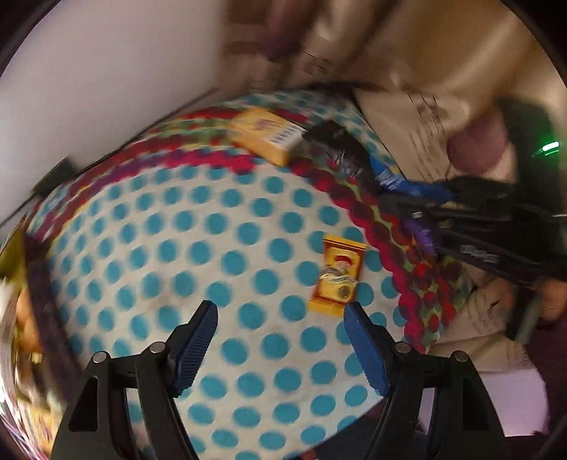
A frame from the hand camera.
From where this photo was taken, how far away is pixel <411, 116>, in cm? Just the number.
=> 24.6
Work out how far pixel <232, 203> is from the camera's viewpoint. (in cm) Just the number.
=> 22.0
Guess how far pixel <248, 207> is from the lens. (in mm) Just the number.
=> 220
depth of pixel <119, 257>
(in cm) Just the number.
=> 18.2
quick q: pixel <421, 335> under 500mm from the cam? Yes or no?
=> Yes
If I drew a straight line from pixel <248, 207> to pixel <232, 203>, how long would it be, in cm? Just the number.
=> 1.7
